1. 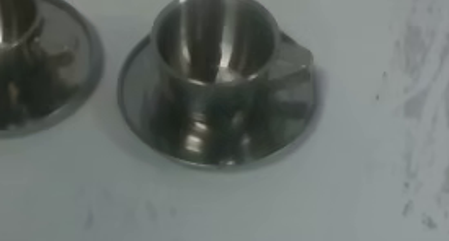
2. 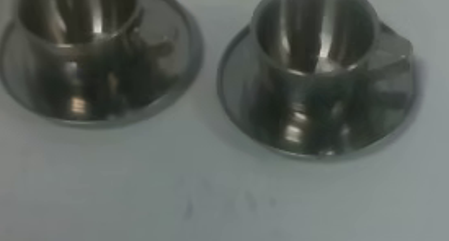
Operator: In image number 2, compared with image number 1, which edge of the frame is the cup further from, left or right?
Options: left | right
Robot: left
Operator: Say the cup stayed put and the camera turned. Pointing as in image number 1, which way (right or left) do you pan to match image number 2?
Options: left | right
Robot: left
